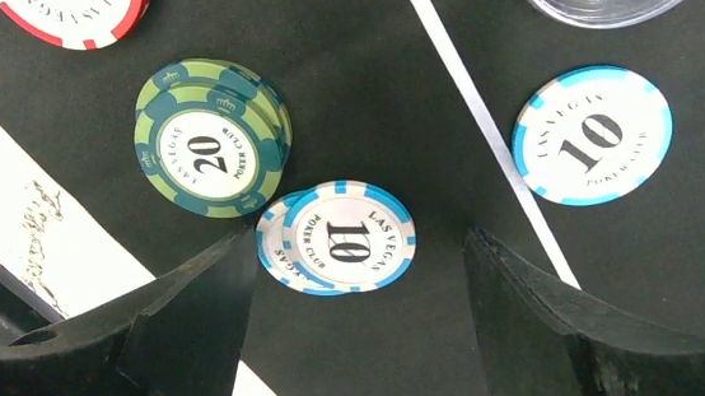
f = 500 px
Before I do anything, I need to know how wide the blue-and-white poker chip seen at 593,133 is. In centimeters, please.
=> Looks like 4.0 centimeters.
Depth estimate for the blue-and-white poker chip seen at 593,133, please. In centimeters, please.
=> Somewhere near 12.9 centimeters.
